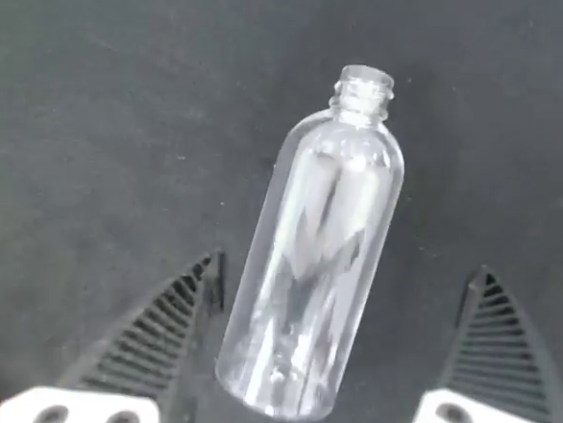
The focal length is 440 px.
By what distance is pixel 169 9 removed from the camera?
0.158m

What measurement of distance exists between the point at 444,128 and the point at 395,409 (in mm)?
101

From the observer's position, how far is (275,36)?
15.5cm

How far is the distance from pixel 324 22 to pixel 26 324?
0.164m

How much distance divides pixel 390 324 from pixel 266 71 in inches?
3.98

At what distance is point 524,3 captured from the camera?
0.145m

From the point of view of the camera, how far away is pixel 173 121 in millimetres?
162

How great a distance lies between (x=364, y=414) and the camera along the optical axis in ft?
0.532

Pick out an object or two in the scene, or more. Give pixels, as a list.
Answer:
- clear bottle (318, 241)

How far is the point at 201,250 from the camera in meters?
0.165

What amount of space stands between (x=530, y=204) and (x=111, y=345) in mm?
136

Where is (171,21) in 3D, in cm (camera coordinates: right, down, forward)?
(-4.0, -6.9, 15.9)

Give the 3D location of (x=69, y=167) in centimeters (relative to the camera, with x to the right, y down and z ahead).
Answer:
(-8.2, -1.7, 16.8)

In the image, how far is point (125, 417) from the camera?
0.248ft

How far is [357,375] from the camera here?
161mm
